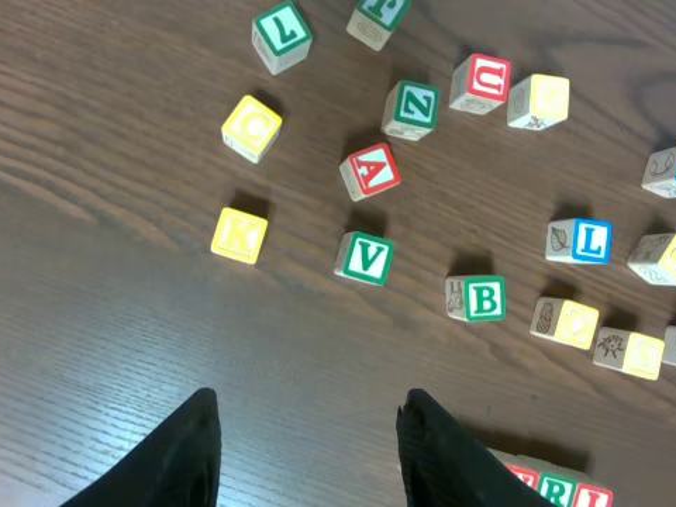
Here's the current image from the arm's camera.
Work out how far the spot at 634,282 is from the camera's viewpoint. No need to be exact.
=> Roughly 38 centimeters.
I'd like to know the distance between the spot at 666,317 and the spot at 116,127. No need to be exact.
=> It comes to 45 centimeters.
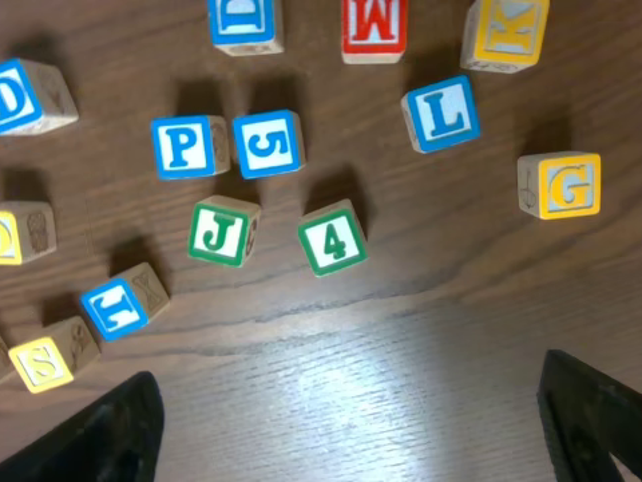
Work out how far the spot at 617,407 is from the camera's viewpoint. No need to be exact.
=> Roughly 7 centimeters.
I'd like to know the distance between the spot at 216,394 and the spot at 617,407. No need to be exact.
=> It comes to 26 centimeters.
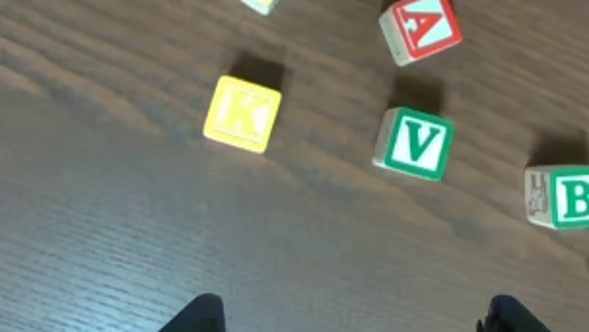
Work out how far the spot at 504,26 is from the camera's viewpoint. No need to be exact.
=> Roughly 34 centimeters.
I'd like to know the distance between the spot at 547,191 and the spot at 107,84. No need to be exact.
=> It comes to 23 centimeters.
